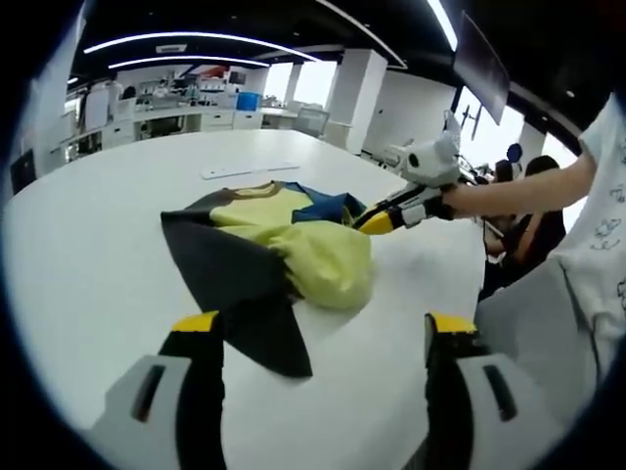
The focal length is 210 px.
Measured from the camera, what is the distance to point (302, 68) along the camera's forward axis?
4.982 metres

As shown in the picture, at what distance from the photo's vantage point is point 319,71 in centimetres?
475.1

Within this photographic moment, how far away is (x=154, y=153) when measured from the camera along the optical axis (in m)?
0.505

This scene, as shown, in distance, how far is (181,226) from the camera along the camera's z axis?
26.1cm

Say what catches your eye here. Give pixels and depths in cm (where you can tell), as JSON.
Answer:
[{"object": "garment", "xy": [279, 245], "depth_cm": 24.4}, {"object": "large white table", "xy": [108, 245]}]

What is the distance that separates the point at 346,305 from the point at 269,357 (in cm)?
9.9

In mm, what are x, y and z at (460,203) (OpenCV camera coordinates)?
(214, -41, 264)

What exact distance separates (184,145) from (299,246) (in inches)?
27.79

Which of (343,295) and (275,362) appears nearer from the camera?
(275,362)

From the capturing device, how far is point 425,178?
272 millimetres

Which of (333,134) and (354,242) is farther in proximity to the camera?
(333,134)

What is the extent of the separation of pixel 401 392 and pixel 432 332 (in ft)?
0.447

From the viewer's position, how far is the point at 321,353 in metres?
0.180

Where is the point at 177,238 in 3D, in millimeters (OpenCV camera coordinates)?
(-209, 12, 246)

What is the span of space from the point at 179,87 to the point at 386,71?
5621mm

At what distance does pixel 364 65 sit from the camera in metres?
3.213

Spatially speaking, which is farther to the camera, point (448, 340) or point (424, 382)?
point (424, 382)

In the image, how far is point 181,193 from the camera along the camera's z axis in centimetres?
35.0
